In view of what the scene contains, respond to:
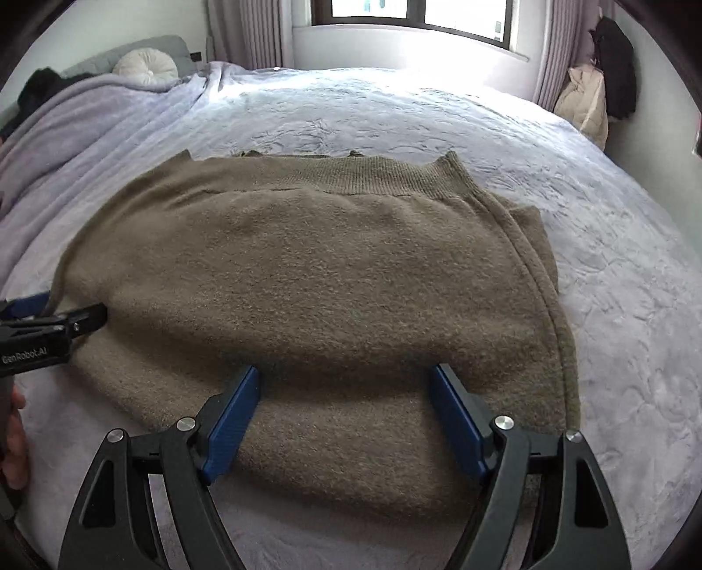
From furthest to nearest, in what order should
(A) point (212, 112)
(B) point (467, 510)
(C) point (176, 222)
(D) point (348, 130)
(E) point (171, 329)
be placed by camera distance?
(A) point (212, 112) > (D) point (348, 130) > (C) point (176, 222) > (E) point (171, 329) > (B) point (467, 510)

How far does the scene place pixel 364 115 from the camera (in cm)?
35.9

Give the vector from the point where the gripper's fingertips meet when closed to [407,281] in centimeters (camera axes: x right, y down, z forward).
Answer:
(3.1, -4.5, 0.5)

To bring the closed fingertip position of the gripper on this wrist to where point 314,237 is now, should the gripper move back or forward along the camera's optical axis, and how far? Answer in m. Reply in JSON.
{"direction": "forward", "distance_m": 0.026}

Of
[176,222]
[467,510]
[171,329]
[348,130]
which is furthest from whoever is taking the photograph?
[348,130]

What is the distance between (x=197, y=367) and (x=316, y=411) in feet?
0.205

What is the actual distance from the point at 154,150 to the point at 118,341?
49.1 centimetres

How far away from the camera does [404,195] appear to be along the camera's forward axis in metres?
0.190

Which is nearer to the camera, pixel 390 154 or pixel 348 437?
pixel 348 437

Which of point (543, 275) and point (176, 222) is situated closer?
point (543, 275)

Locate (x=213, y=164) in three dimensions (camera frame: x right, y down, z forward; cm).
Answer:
(-14.1, -14.4, 23.8)

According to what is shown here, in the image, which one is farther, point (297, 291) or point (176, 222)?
point (176, 222)

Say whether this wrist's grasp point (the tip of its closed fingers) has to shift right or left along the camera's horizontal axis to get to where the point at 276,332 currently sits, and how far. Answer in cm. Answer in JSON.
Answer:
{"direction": "left", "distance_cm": 3.1}

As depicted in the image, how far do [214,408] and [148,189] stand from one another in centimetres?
27.1

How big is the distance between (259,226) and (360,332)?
0.098 metres

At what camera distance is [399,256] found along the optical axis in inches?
5.69

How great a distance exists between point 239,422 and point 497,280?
141 millimetres

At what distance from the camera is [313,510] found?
0.082 m

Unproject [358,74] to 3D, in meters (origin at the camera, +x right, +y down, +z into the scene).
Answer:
(0.057, -0.896, 0.794)

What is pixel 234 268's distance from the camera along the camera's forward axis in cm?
14.4

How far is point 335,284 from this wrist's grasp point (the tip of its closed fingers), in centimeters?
4.4

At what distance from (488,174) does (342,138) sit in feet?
0.589

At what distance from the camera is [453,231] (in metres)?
0.157

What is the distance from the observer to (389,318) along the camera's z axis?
0.120 m

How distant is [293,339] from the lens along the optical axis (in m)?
0.113

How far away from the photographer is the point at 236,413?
81mm

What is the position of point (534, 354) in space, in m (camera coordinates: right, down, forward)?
(0.089, 0.026, 0.101)
